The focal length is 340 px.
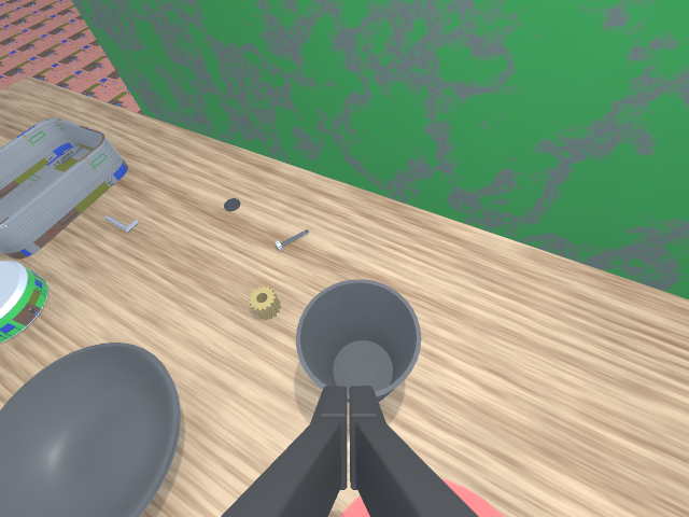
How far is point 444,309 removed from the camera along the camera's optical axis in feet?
1.073

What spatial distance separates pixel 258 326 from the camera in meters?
0.333

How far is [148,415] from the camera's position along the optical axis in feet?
0.959

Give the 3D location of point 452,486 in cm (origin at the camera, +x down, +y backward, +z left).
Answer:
(15.7, -23.7, -7.4)

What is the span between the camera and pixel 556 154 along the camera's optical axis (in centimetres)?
44.0

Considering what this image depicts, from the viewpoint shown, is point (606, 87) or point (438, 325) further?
point (606, 87)

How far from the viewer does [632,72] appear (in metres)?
0.340

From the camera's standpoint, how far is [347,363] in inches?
11.91

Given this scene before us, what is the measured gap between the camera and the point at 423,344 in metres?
0.310

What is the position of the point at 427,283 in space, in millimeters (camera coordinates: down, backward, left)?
(25, -343, -83)

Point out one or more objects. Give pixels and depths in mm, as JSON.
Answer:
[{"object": "hex key", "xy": [121, 224], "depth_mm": 416}, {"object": "tray", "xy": [39, 168], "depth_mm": 492}, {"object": "bowl", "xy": [89, 435], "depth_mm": 288}, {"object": "cup", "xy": [359, 337], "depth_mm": 309}, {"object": "coin", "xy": [231, 205], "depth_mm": 423}, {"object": "bolt", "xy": [290, 239], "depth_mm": 379}]

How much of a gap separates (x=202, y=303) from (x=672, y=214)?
0.565m

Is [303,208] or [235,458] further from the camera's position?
[303,208]

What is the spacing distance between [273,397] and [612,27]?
45.8cm

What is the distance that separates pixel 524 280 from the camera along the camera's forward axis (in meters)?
0.336

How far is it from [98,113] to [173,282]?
1.301 feet

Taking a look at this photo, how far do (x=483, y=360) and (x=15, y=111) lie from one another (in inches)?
32.32

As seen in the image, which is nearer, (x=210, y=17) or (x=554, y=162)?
(x=554, y=162)
